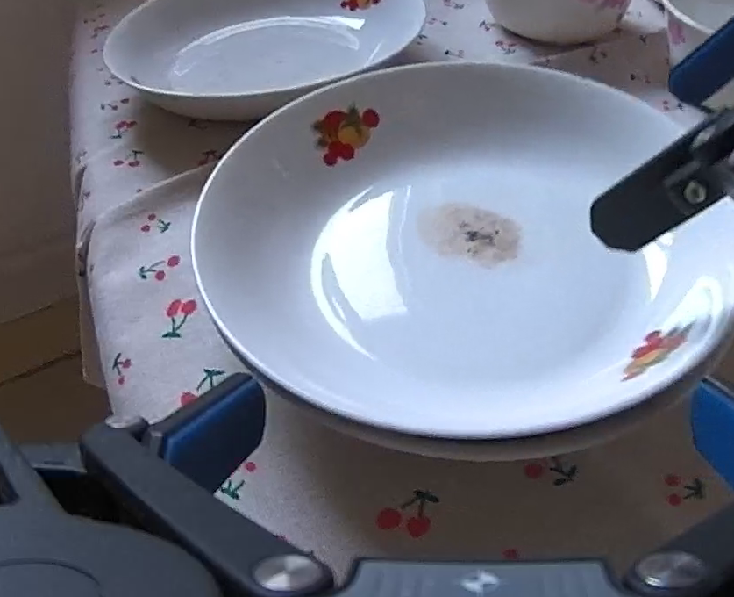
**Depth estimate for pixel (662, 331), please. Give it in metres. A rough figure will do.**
~0.18 metres.

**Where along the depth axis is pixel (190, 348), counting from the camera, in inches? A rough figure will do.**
~9 inches.

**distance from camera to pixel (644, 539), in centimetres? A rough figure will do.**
~16 centimetres.

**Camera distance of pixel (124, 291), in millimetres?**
~243 millimetres.

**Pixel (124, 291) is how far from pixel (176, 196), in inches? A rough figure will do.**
~2 inches.

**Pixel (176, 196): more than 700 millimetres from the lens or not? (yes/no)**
No.

